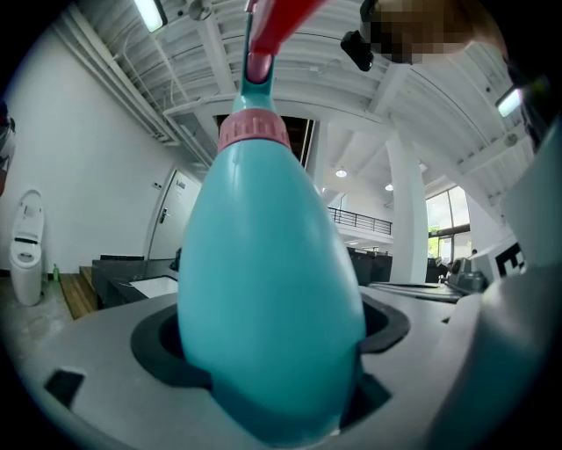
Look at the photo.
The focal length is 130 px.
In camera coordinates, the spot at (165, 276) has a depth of 2 feet.
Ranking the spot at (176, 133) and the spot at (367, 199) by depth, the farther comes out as the spot at (367, 199).
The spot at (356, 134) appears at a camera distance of 13 feet.
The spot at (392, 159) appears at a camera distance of 4 feet.
